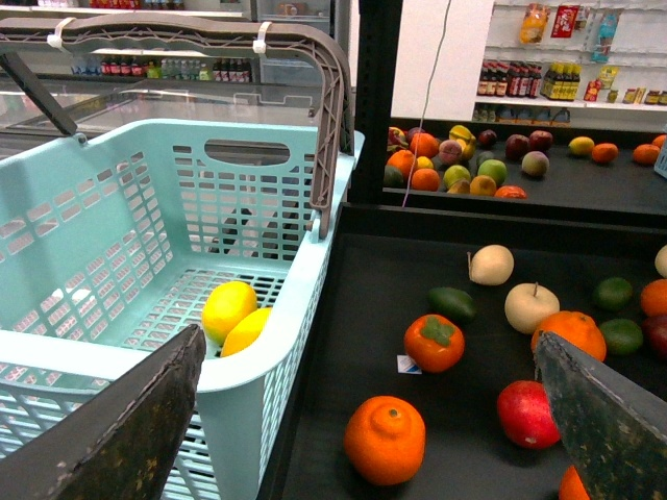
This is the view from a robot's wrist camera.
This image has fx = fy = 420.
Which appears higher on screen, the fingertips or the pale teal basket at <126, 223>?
the pale teal basket at <126, 223>
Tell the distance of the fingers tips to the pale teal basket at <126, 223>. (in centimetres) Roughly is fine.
~44 cm
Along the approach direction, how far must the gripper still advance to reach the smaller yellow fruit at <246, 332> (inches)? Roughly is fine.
~8 in
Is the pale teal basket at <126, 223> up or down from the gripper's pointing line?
down
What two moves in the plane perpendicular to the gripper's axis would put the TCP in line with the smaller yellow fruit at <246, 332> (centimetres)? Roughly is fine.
left 8 cm, down 17 cm
